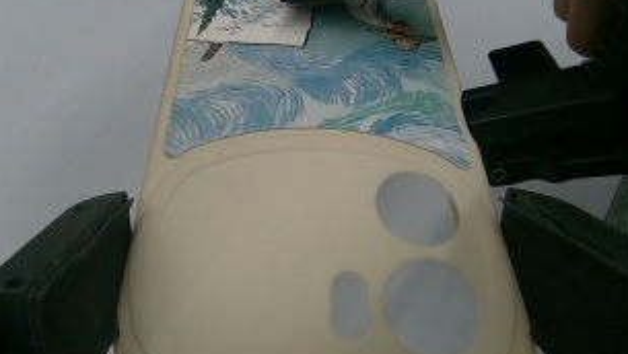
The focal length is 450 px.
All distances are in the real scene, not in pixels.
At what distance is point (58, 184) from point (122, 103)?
0.067m

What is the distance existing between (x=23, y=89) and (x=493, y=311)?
311 millimetres

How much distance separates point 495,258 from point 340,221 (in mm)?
30

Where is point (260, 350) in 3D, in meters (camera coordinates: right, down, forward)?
(-0.009, 0.030, 0.077)

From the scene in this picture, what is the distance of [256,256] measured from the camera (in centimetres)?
8.4

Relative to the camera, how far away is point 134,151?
27.0 centimetres

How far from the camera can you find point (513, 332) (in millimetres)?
83

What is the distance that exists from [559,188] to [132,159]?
0.277m

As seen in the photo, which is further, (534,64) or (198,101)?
(534,64)

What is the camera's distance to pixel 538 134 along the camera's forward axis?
0.458ft

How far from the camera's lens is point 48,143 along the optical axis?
26.4 centimetres

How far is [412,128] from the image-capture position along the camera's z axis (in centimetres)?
10.0

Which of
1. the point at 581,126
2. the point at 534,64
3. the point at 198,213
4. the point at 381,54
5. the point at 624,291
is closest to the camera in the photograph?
the point at 624,291

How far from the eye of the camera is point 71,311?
0.205 feet

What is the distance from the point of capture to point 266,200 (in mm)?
88

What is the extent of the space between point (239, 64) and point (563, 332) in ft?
0.276

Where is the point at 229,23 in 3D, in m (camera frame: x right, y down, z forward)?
(-0.023, -0.041, 0.118)

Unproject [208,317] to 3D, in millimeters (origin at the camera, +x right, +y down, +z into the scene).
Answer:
(-19, 25, 78)

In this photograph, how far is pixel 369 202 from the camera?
0.090m

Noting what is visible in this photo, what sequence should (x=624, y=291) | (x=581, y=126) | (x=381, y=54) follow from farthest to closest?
(x=581, y=126)
(x=381, y=54)
(x=624, y=291)

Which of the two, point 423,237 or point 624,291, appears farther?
point 423,237

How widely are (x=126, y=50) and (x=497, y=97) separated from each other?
259 mm
